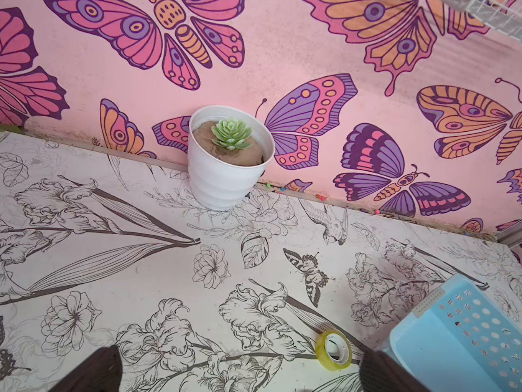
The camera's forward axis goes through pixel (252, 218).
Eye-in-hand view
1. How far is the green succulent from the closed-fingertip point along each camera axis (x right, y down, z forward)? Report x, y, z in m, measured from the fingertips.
(-0.014, -0.166, 0.278)
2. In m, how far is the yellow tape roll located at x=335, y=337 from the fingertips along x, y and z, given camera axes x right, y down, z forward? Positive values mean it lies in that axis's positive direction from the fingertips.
(0.128, 0.106, 0.263)
